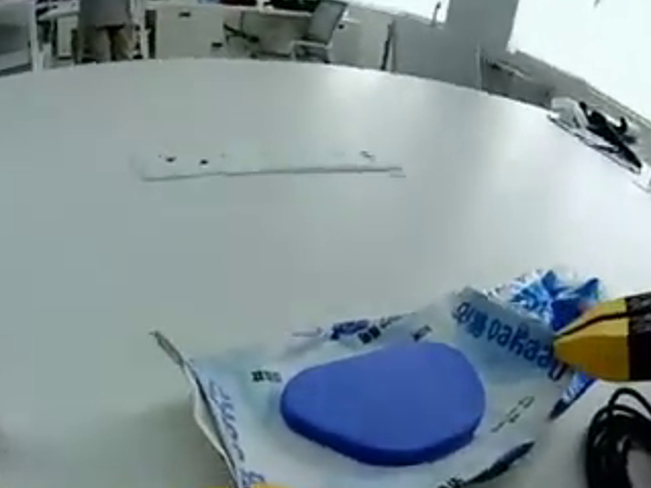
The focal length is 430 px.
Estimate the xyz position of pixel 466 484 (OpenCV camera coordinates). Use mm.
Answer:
(76, 114, 182)

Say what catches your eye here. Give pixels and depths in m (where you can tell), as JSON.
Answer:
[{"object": "coiled black cable", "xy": [641, 466]}, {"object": "white table", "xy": [188, 241], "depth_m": 0.303}, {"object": "thin white strip", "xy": [268, 164], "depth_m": 0.438}, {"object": "wet-wipe pack", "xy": [390, 405], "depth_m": 0.196}]

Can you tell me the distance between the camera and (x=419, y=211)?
0.421 m

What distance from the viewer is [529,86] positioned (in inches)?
84.13

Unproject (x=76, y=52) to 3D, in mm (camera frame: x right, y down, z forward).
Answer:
(-1516, -1309, 2251)

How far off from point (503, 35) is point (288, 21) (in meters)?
1.703

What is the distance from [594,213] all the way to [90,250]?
68.1 centimetres

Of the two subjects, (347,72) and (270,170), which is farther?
(347,72)

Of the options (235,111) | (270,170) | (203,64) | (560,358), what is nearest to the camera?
(560,358)

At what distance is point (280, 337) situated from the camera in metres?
0.227

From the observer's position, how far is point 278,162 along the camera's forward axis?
44.9 cm

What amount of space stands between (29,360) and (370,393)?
183 millimetres

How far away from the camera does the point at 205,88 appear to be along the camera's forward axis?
0.656 m

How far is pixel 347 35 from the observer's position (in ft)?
11.041

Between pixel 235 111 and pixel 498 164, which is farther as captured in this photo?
pixel 498 164

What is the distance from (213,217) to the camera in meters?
0.335

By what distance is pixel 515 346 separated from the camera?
0.240 meters

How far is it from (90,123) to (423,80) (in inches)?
36.14
